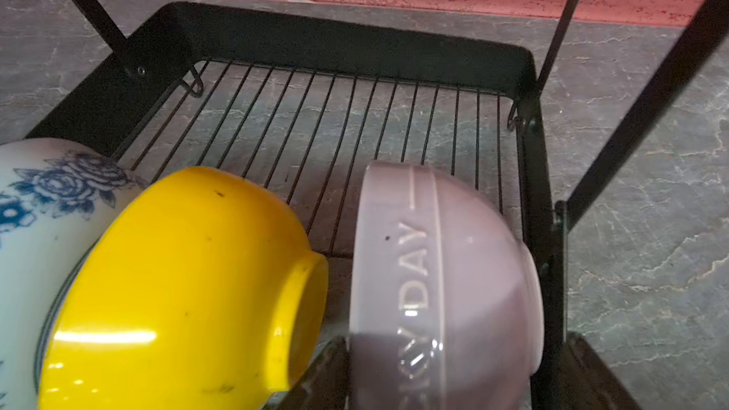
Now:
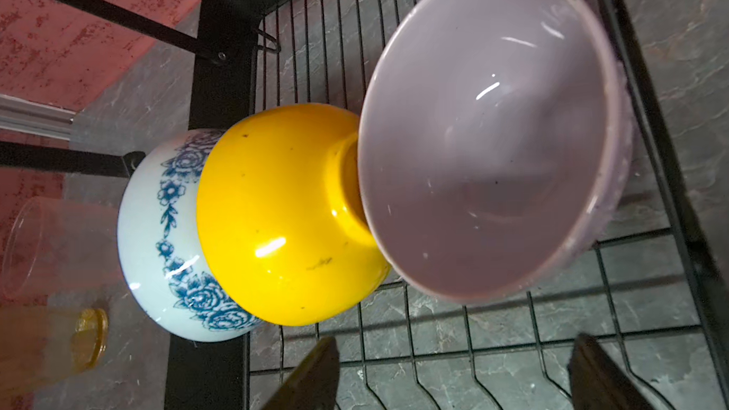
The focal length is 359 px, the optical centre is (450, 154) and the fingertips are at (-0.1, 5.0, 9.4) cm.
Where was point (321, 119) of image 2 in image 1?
[291, 221]
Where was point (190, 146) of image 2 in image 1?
[69, 166]
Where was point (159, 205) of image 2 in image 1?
out of view
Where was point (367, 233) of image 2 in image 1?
[282, 372]
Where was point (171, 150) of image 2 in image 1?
[39, 158]
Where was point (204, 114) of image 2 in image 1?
[75, 116]
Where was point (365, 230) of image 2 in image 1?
[282, 366]
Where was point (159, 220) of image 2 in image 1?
out of view
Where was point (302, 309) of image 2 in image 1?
out of view
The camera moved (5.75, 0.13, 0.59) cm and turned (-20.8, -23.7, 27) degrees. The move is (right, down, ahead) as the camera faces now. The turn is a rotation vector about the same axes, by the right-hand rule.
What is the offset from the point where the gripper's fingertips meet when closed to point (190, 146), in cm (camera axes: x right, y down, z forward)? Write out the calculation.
Match in image 1: (69, 166)
Lens distortion: small
Corrected for the turn = (69, 166) rotated by (20.8, 23.7, -27) degrees = (304, 150)
Disparity in x = 304 - 190 = 114 px
Pixels from centre = 304 - 450 = -146 px
Depth = (focal length · move right - pixels from centre · move ahead) / disparity = (359 · 5.75 - (-146) · 0.59) / 114 = (2064.25 - (-86.14)) / 114 = 2150.39 / 114 = 18.9 cm
Right of the camera = (x - centre x) · depth / focal length = (190 - 450) · 18.9 / 359 = -13.7 cm
Down from the camera = (y - centre y) · depth / focal length = (146 - 154) · 18.9 / 359 = -0.4 cm
Offset = (right, down, depth) - fingertips = (-13.7, -0.4, 18.9) - (-0.1, 5.0, 9.4) = (-13.6, -5.4, 9.5) cm
If I closed now, would that point be between the fingertips? no
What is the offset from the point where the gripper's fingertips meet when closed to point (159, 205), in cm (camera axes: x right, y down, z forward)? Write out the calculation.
Match in image 1: out of view, so can't triangulate
Depth ≈ 16.8 cm
Right of the camera = (x - centre x) · depth / focal length = (159 - 450) · 16.8 / 359 = -13.6 cm
Down from the camera = (y - centre y) · depth / focal length = (205 - 154) · 16.8 / 359 = 2.4 cm
Offset = (right, down, depth) - fingertips = (-13.6, 2.4, 16.8) - (-0.1, 5.0, 9.4) = (-13.5, -2.6, 7.4) cm
If I closed now, would that point be between the fingertips? no
